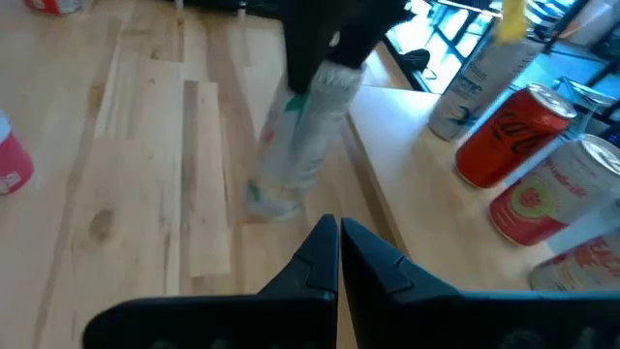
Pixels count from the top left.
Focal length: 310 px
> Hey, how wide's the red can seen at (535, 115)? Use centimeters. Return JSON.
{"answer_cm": 6.0}
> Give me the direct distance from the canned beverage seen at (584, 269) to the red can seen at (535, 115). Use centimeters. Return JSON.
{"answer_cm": 15.0}
